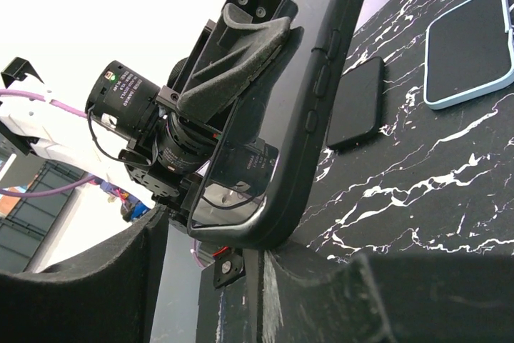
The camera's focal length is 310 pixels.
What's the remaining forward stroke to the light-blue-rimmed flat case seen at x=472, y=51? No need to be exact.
22 cm
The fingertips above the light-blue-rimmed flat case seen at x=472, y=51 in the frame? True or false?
false
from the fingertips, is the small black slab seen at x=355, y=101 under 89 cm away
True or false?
true
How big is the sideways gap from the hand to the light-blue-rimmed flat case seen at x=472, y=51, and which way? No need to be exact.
27 cm right
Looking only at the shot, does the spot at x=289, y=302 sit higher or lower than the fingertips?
lower
